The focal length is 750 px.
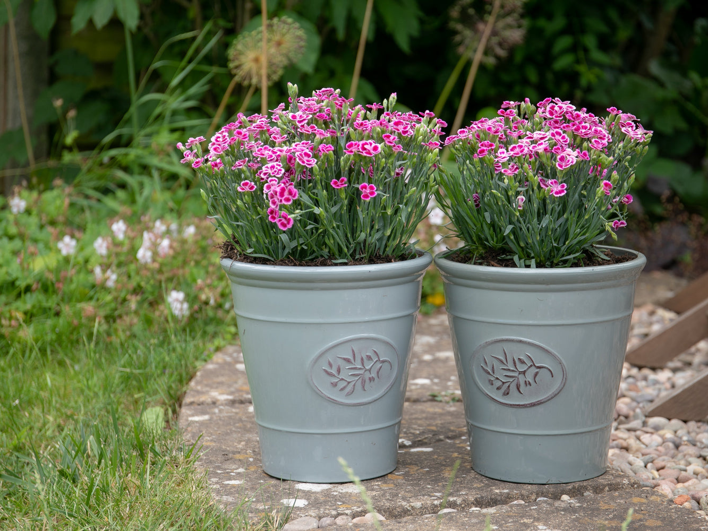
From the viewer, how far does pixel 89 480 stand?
147 cm

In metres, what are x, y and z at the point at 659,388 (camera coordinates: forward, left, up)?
(2.38, -0.98, -0.39)

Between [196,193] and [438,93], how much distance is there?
4.99 ft

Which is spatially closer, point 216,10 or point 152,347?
point 152,347

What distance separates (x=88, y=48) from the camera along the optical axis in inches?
161

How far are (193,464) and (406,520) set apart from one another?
487mm

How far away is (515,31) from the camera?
3.42 metres

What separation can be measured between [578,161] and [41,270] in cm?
196

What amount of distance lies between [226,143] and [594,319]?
2.73 ft

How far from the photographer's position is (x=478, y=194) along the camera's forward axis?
1.58 meters

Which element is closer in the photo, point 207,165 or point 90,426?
point 207,165

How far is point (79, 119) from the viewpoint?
373cm

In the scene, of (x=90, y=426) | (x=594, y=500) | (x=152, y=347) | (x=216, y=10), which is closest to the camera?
(x=594, y=500)

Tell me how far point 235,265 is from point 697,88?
139 inches

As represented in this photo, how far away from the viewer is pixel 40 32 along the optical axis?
3192 millimetres

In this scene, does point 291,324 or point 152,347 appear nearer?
point 291,324

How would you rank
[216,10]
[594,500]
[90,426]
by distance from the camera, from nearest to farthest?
[594,500] → [90,426] → [216,10]

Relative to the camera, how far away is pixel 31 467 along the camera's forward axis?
167cm

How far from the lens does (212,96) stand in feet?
13.3

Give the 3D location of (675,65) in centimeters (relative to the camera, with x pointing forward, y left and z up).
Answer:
(429, -185, 115)

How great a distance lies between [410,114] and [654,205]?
299 centimetres

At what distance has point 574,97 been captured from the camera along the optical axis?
4.29 m

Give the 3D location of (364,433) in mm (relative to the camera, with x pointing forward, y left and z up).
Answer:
(1573, -21, -353)
